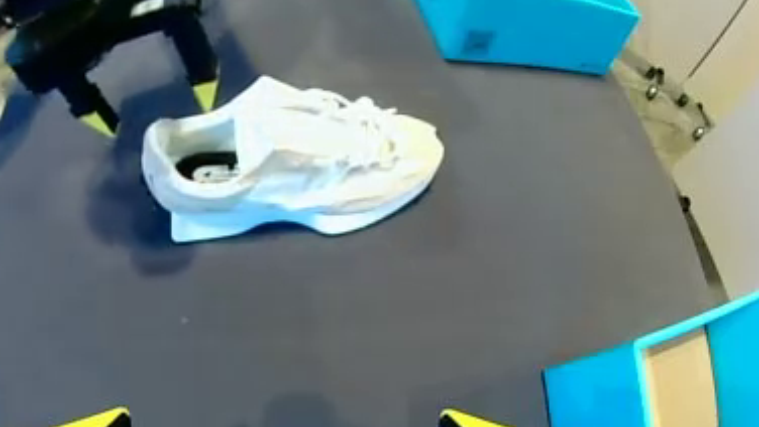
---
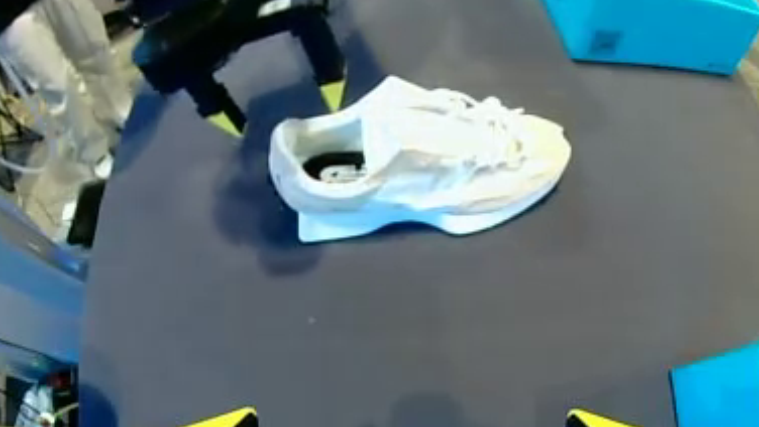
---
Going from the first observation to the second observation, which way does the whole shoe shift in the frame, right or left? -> right
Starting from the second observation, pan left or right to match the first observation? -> right
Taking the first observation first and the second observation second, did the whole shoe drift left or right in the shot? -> right
